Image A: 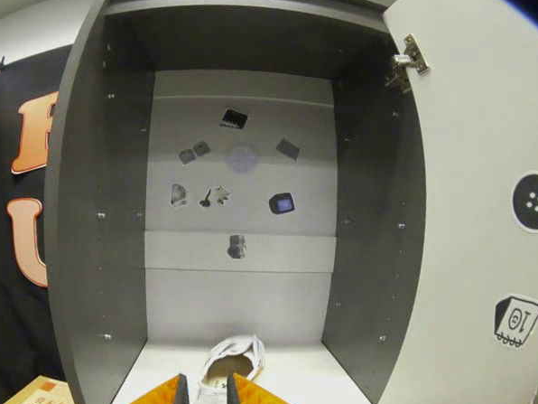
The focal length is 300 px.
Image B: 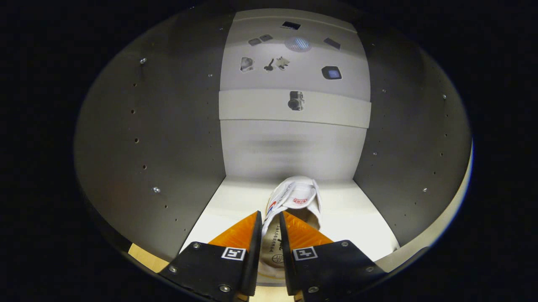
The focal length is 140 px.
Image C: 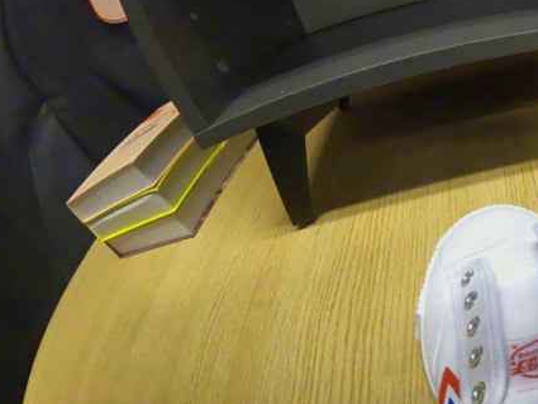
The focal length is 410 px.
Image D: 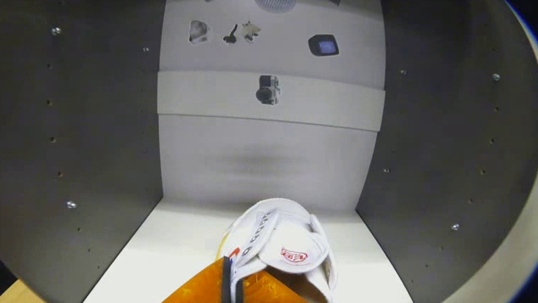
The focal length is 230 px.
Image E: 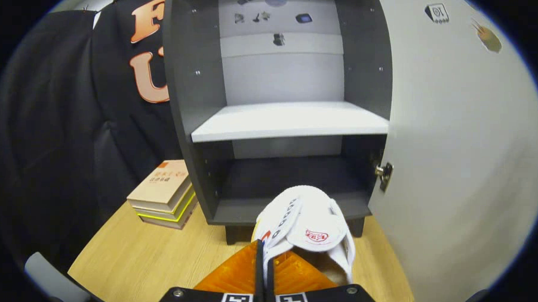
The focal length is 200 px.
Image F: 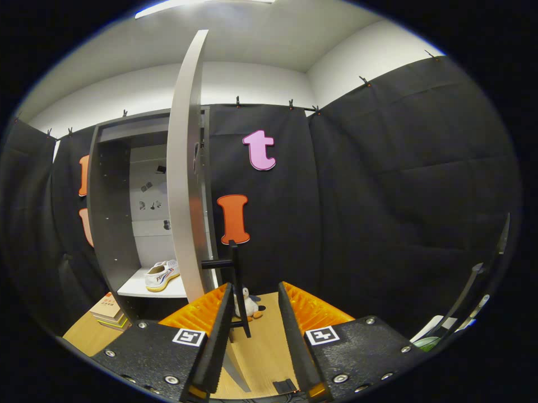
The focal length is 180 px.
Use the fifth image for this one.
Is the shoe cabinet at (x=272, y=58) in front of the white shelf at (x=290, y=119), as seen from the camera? nope
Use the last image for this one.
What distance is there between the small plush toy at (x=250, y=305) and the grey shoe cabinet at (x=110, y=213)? Best guess: 658 millimetres.
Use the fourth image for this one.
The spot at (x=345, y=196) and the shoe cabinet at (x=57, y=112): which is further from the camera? The spot at (x=345, y=196), by depth.
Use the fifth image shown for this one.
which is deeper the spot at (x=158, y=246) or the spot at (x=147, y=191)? Probably the spot at (x=147, y=191).
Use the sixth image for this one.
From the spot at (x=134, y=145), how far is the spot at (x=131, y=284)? Roughly 603 millimetres in a straight line.
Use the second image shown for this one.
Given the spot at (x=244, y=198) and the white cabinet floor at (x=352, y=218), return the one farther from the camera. The spot at (x=244, y=198) is more distant.
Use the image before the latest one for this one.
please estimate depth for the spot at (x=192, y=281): 288 millimetres or so.
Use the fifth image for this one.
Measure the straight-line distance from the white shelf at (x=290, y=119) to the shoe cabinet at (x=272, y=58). ~270 millimetres
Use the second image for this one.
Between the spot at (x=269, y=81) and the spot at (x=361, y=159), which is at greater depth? The spot at (x=361, y=159) sits farther back.
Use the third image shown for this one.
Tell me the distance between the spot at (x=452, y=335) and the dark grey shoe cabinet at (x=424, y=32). About 231 millimetres apart.
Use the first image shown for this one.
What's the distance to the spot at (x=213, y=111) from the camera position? About 530 millimetres from the camera.
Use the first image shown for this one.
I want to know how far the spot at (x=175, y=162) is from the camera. Looks like 505 millimetres.
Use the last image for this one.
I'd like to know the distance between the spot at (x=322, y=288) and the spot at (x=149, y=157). About 1346 millimetres, straight-line.
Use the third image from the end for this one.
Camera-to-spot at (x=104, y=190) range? Maybe 185 millimetres.
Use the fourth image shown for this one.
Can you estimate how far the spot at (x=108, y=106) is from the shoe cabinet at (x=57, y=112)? The distance is about 71 millimetres.
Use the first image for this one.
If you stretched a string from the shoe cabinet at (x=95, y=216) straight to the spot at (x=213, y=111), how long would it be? About 344 millimetres.
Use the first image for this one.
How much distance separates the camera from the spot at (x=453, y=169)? Somewhere near 216 millimetres.
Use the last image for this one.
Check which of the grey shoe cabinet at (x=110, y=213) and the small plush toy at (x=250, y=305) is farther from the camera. The small plush toy is further.
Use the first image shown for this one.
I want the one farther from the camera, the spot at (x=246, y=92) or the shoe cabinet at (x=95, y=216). The spot at (x=246, y=92) is the more distant one.
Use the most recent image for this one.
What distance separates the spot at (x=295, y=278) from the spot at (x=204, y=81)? Best guess: 1782 millimetres.
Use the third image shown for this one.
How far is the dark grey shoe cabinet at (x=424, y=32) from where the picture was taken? Approximately 253 millimetres.
